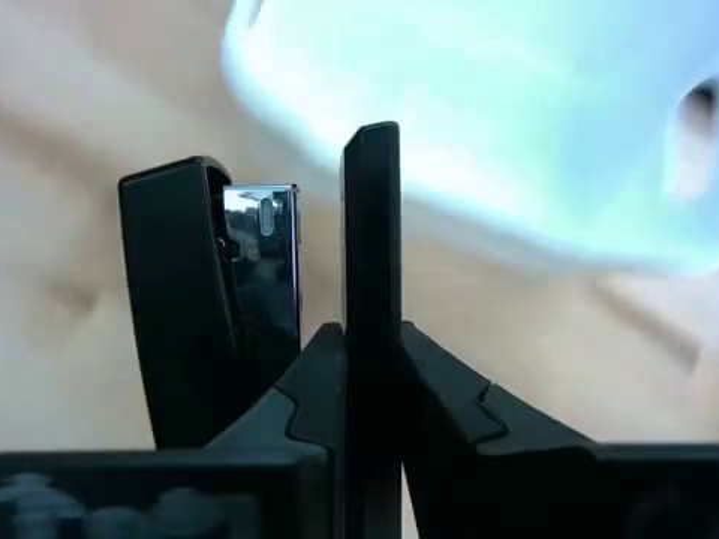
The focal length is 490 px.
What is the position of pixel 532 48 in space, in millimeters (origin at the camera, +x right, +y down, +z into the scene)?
(94, -121, 271)

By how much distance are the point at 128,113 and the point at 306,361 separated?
181 millimetres

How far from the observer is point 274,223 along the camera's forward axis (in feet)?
0.39

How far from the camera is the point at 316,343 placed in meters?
0.09

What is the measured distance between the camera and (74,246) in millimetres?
197

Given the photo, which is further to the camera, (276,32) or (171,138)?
(276,32)

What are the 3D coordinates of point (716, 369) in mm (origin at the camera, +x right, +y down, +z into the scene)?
(199, 56, 283)

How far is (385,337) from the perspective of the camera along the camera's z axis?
0.09 metres

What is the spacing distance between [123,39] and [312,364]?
20.8cm

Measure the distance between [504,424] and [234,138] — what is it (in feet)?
0.64

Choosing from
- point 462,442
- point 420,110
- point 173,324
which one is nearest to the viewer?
point 462,442

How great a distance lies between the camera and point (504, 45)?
271mm

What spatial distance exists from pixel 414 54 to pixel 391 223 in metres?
0.20

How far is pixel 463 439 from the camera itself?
0.06 metres

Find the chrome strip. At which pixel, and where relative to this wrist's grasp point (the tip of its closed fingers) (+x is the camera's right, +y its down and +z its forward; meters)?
(277,246), offset (-0.024, -0.024, 0.010)

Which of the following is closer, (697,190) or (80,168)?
(80,168)

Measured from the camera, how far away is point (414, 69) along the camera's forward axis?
25.7 cm

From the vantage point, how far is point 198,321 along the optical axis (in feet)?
0.37
